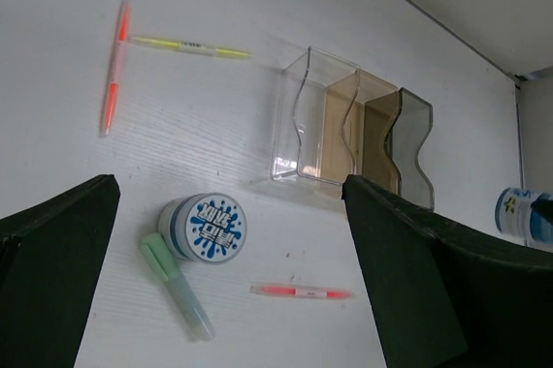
The lateral shift required before the jaws line up with the yellow-green pen at (188, 47) is 0.058 m left.
Measured from the fingertips, the orange pen at (113, 77) is 0.279 m away.
Counting only the direction the gripper points, the red pen at (303, 291) is ahead of the jaw tips by 0.063 m.
Distance from the fingertips to the green marker at (177, 285): 0.266 m.
Measured along the approach axis, the fingertips are short of the yellow-green pen at (188, 47) by 0.277 m.
